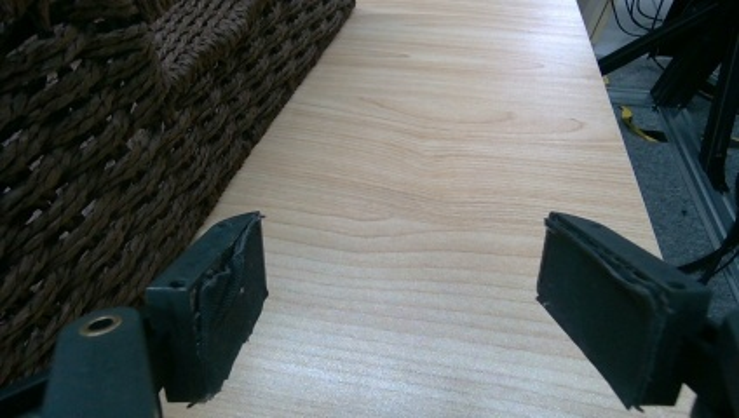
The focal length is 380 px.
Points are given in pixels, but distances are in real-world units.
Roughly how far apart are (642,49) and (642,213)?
1.178 m

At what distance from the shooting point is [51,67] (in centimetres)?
10.8

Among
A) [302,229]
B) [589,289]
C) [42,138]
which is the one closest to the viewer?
[589,289]

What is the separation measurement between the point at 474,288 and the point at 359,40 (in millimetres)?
219

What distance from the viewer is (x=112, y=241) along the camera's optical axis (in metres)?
0.138

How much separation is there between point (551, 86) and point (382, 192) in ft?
0.485

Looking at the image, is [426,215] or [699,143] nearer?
[426,215]

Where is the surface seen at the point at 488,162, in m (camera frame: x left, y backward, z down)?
(-0.068, -0.214, -0.026)

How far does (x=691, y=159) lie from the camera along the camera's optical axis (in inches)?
40.51

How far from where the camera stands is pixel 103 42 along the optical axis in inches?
4.74

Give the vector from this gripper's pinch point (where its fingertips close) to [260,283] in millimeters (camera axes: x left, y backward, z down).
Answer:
(35, 20, 12)

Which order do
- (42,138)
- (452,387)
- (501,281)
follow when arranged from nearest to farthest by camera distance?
1. (42,138)
2. (452,387)
3. (501,281)

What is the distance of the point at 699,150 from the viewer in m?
1.045

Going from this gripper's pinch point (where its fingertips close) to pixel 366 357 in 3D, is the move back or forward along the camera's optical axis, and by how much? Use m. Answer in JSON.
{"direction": "forward", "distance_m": 0.039}

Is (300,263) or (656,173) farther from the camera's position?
(656,173)

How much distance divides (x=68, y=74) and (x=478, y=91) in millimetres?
220

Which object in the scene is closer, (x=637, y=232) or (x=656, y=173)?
(x=637, y=232)

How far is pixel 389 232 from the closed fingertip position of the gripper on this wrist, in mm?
75

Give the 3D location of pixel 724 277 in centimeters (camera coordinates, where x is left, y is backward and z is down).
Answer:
(-78.4, -83.0, 15.3)

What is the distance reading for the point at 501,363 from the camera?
0.148 m

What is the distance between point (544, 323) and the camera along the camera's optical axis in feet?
0.516

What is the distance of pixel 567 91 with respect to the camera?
252mm

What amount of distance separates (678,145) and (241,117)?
50.60 inches

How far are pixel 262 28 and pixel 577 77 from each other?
21.1cm

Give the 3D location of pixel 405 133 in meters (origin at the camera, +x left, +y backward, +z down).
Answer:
(-0.022, -0.231, -0.046)

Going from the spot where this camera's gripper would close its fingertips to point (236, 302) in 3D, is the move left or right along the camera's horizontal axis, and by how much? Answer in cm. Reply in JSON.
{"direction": "left", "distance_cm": 3.6}

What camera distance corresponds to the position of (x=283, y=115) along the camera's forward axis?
0.803 feet
